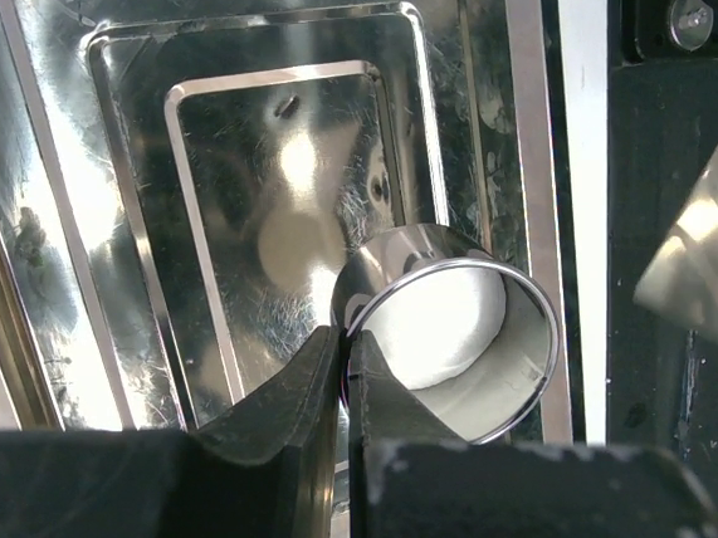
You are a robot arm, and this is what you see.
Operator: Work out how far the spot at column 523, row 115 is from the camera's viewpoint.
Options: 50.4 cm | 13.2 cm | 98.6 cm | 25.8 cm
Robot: 25.8 cm
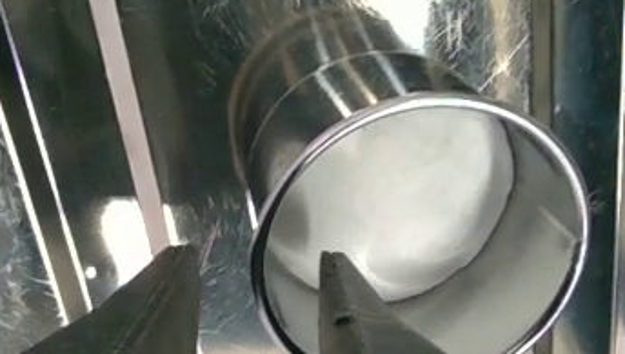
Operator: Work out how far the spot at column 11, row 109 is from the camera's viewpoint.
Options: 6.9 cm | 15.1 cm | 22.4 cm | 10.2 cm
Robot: 15.1 cm
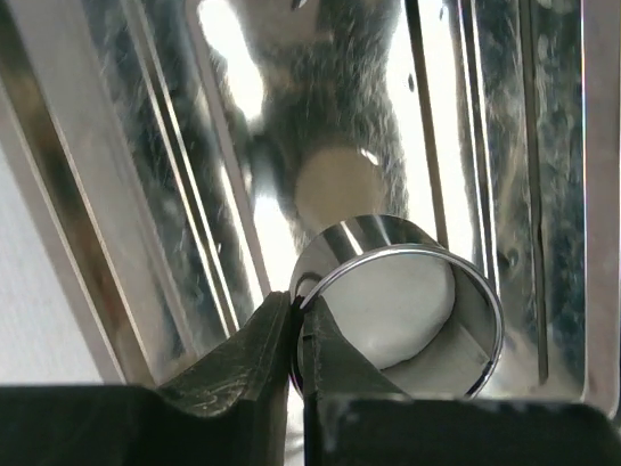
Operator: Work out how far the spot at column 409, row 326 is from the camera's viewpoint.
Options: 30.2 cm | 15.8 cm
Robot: 15.8 cm
